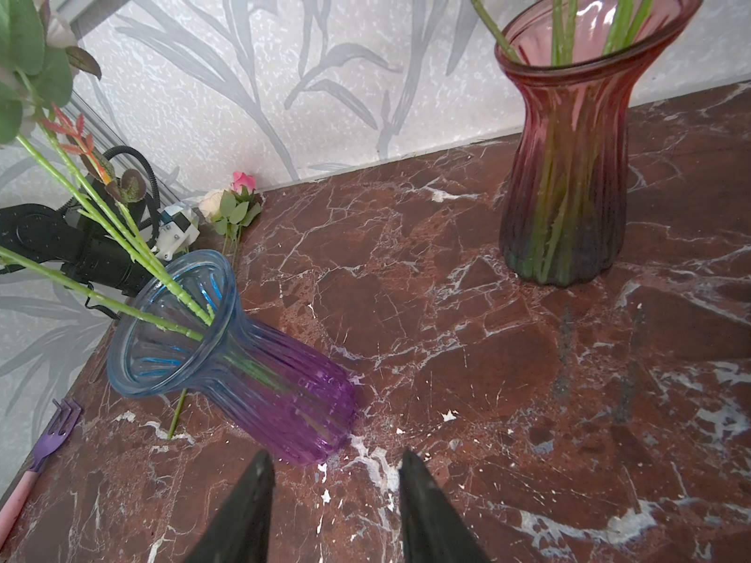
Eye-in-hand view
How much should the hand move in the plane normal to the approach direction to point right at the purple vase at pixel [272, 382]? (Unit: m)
0.043 m to the left; 0.088 m down
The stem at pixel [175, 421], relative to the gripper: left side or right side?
left
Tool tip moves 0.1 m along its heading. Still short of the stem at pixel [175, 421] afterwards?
yes
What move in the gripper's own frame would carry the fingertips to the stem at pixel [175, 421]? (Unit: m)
0.219 m to the left; 0.283 m down; 0.266 m forward
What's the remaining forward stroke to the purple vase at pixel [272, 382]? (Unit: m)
0.127 m
